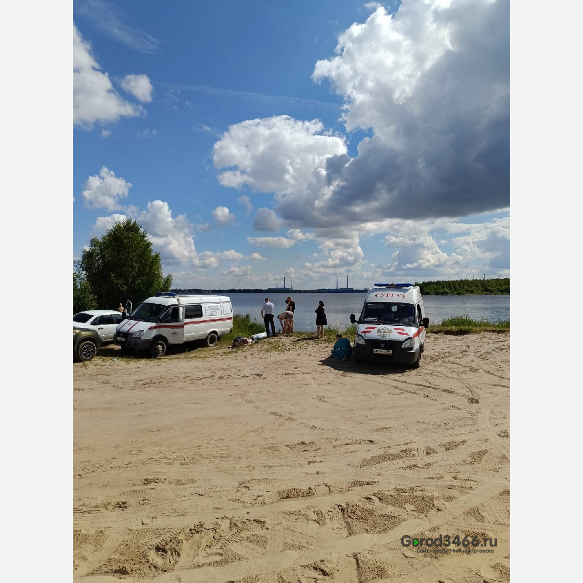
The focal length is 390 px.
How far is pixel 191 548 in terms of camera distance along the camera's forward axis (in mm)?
3543

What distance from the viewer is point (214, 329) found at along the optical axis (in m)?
17.9

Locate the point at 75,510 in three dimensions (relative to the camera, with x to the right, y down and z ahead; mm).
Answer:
(-2281, 2319, 4176)

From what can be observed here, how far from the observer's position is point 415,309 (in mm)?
12680

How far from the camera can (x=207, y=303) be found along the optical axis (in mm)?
17672

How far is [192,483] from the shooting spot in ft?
15.4

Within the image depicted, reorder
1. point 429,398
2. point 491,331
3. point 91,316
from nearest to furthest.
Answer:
point 429,398 < point 91,316 < point 491,331

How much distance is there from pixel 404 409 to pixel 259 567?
5207mm

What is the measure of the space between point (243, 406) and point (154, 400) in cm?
208

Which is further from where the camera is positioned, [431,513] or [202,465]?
[202,465]

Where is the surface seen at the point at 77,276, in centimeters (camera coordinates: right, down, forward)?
(-1396, -99, 2572)

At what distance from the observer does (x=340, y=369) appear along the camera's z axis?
11.7 metres

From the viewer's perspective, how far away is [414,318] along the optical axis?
41.0 feet

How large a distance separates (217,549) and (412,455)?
3.11 m

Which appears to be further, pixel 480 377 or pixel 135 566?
pixel 480 377

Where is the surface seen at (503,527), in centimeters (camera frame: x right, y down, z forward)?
(206, 230, 384)

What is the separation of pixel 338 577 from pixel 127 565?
5.80ft

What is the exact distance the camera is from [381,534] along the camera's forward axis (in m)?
3.71

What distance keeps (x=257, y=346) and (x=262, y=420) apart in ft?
31.5

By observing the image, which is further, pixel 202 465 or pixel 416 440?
pixel 416 440

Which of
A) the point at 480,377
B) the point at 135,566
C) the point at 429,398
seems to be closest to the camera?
the point at 135,566

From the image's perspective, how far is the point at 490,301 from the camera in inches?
2589

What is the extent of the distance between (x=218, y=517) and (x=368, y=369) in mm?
8423
